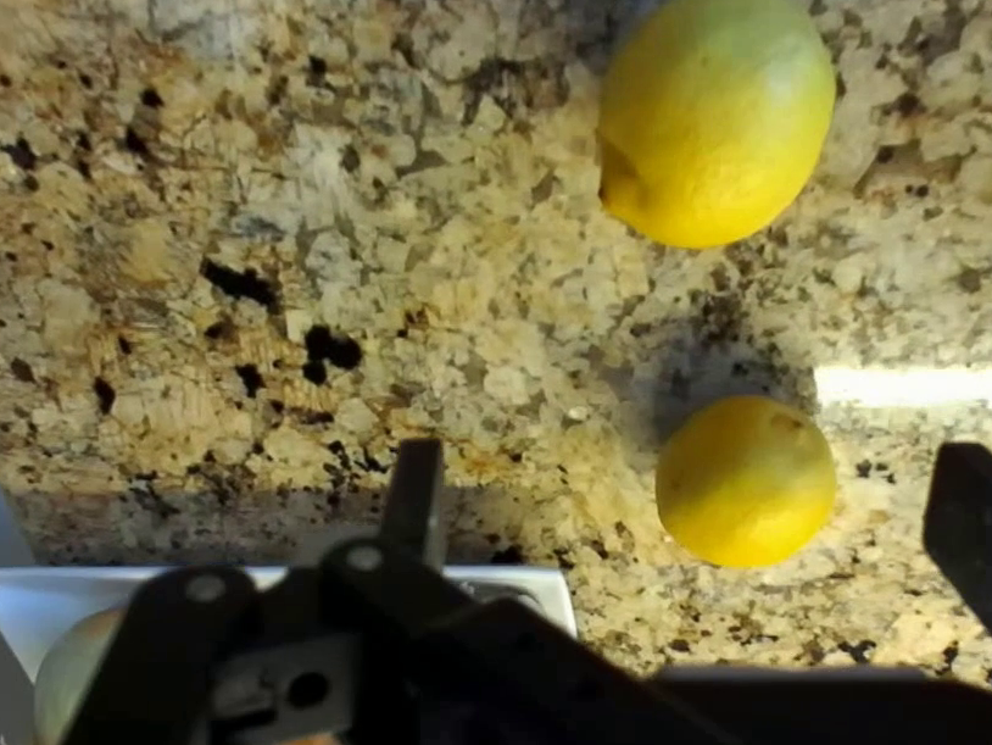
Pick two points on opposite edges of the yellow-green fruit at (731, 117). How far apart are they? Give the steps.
Actual size ≈ 5.9 cm
Edge pixels: (604, 79), (821, 145)
Size in the image = √((821 − 604)² + (145 − 79)²) = 227 px
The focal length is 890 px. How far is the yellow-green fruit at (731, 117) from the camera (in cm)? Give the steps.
Depth = focal length × actual size ÷ size in the image = 890 × 5.9 ÷ 227 = 23.1 cm
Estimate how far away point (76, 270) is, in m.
0.342
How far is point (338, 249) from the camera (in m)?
0.319
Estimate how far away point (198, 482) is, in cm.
39.1
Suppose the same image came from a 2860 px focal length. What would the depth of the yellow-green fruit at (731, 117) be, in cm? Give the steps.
Depth = focal length × actual size ÷ size in the image = 2860 × 5.9 ÷ 227 = 74.3 cm
